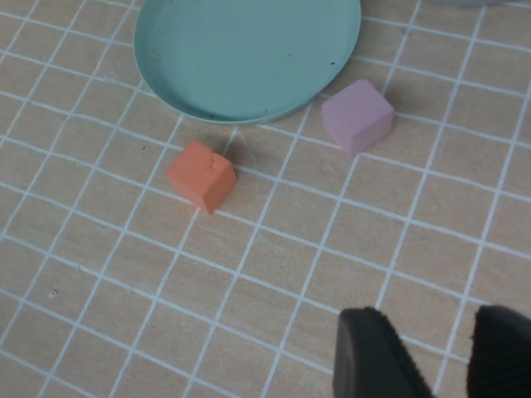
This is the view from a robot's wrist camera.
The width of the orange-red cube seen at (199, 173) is 4.7 cm.
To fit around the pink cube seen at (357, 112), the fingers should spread 4.4 cm.
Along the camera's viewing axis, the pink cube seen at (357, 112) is 41.6 cm out.
